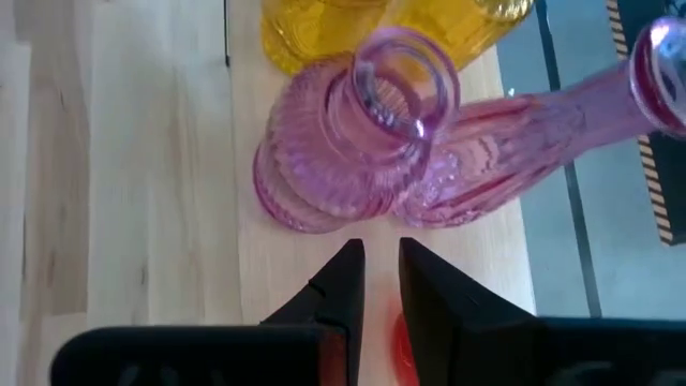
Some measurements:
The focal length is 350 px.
If the picture were gradually cropped from its left side, which of the yellow vase seen at (313, 28) or the pink vase seen at (518, 135) would survive longer?
=> the pink vase
Which way would a fan aimed from the pink vase seen at (518, 135) at the yellow vase seen at (313, 28) push the air, right or left as seen by the camera?
=> left
